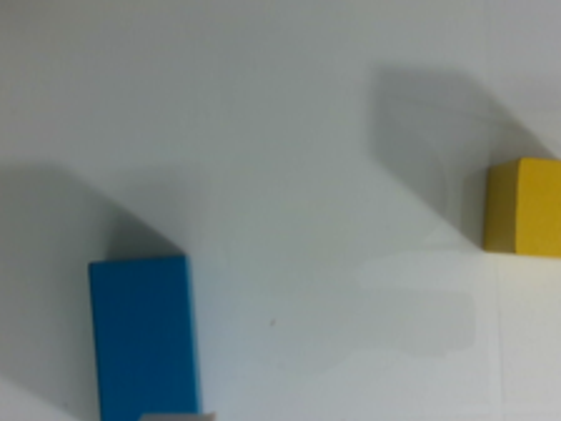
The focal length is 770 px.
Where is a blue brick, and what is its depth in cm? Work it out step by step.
Position in the image: (149, 374)
Endpoints: (98, 363), (196, 355)
Apparent size = sqrt((196 - 98)**2 + (363 - 355)**2) = 98 px
Real size ~ 2.9 cm
Depth = focal length * real size / apparent size = 770 * 2.9 / 98 = 22.8 cm
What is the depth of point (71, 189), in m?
0.252
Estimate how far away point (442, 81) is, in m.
0.250
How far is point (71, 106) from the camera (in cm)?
25.1
